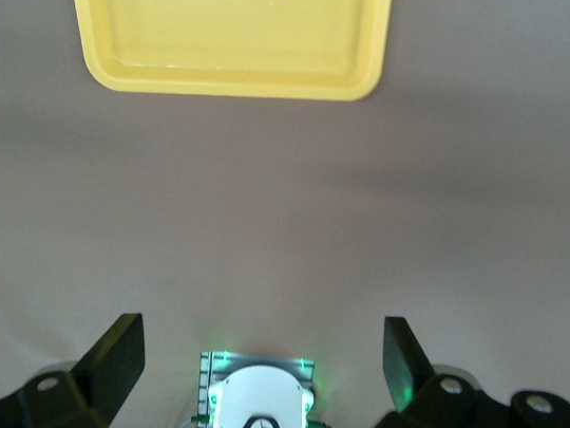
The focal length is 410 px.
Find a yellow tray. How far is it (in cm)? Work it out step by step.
Location: (209, 7)
Edge pixels: (76, 10), (388, 10)
Apparent span = 388 - 76 = 312 px
Physical span ≈ 33.4 cm
Distance = focal length · physical span / apparent span = 410 · 33.4 / 312 = 43.9 cm
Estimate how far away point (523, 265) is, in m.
0.620
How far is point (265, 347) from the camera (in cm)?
68.9
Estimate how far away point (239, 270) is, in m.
0.617
